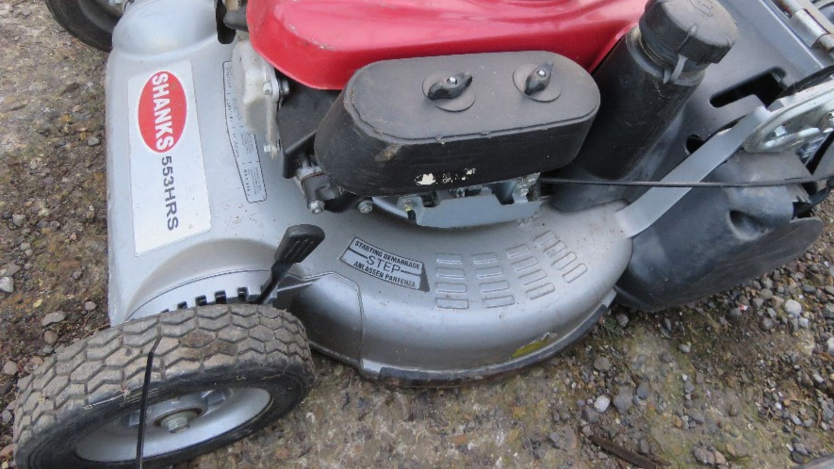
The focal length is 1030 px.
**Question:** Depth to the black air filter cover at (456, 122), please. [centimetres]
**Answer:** 71 centimetres

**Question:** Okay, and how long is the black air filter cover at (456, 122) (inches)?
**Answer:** 8 inches

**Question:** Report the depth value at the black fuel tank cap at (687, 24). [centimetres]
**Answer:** 74 centimetres

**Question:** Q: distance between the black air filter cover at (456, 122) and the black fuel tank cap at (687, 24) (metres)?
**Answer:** 0.18 metres

